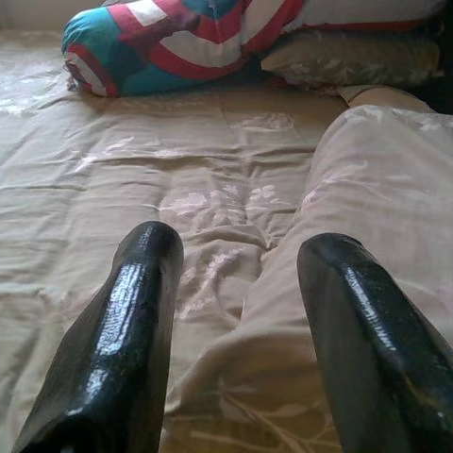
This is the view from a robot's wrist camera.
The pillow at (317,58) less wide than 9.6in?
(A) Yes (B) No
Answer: (A) Yes
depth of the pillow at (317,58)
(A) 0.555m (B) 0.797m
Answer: (B) 0.797m
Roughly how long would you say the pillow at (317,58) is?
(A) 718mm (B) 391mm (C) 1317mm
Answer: (B) 391mm
